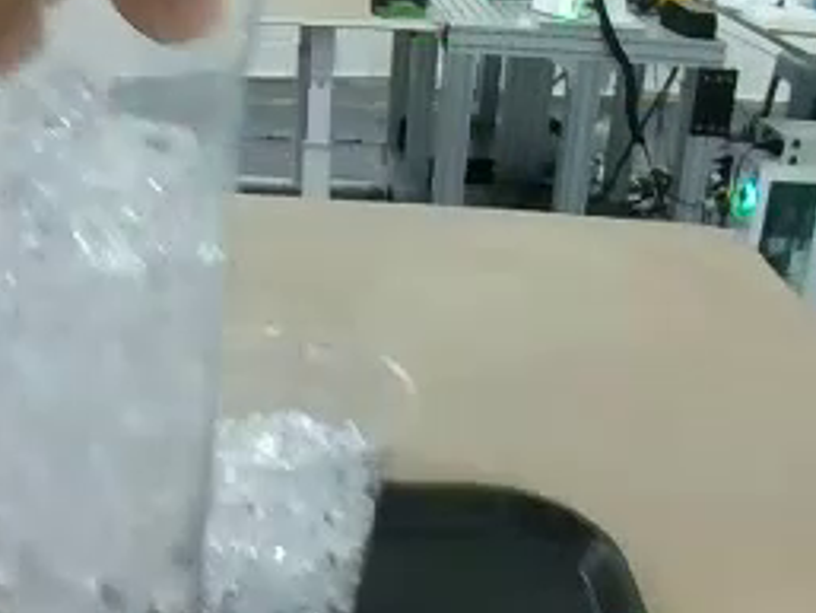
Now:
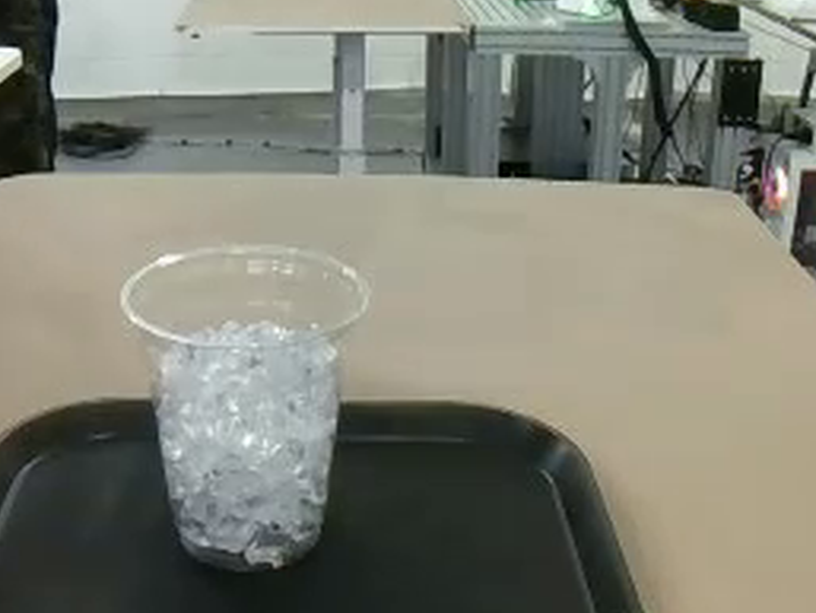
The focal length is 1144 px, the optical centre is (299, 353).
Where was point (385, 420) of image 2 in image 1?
[406, 502]
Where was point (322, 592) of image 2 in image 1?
out of view
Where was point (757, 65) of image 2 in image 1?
[732, 75]
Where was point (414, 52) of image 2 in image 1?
[380, 44]
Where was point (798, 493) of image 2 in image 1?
out of view
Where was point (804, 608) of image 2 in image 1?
out of view
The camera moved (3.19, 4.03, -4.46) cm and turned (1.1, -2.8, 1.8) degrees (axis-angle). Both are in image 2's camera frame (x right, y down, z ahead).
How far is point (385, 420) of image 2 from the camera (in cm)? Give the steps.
Match in image 1: (406, 502)
Lens distortion: small
With the camera's turn undone = (406, 502) rotated by (-1.1, 2.8, -1.8) degrees = (468, 521)
Parallax in y = 521 - 420 = 101 px
Pixels from centre = 521 - 353 = 168 px
Depth = (focal length × move down - pixels from centre × move ahead) / parallax = (1144 × 4.03 - 168 × (-4.46)) / 101 = (4610.32 - (-749.28)) / 101 = 5359.6 / 101 = 53.1 cm
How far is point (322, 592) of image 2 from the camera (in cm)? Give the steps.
Match in image 1: out of view, so can't triangulate
Depth by eye ≈ 43.0 cm
